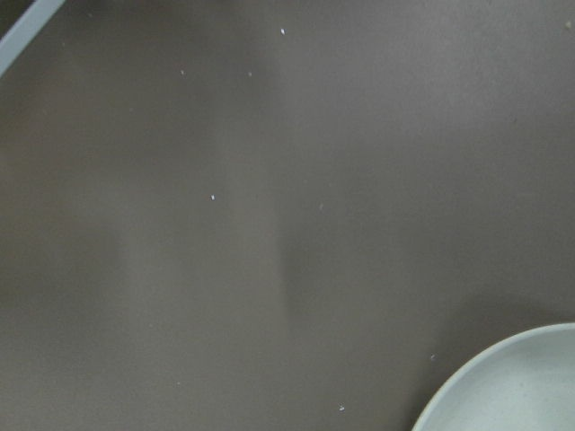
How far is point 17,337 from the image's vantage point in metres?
0.210

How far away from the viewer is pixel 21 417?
0.202 metres

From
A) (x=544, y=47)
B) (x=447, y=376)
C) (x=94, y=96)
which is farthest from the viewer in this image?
(x=544, y=47)

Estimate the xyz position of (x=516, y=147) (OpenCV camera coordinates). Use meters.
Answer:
(0.134, -0.041, 0.244)

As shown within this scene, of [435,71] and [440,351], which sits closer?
[440,351]

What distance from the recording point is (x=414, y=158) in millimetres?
240

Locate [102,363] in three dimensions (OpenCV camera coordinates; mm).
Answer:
(-93, 73, 209)

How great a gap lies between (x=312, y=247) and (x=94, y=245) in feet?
0.378

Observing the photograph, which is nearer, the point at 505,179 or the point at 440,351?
the point at 440,351

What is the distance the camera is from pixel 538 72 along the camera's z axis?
0.255m

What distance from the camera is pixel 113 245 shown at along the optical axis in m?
0.221

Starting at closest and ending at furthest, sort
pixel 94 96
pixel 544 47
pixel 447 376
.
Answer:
pixel 447 376 → pixel 94 96 → pixel 544 47

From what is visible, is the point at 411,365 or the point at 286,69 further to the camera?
the point at 286,69

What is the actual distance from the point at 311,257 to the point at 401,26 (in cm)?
15.4

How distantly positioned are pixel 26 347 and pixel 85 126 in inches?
4.75

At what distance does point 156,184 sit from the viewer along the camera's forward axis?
0.229 m

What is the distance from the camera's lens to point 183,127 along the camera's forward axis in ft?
0.775

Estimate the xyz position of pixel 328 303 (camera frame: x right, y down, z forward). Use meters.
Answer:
(0.021, 0.045, 0.221)

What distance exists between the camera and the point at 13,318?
211mm

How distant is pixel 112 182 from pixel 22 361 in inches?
3.94

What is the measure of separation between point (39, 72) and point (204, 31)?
0.097 metres

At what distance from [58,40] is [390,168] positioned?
0.678ft

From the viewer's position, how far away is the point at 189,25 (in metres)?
0.250
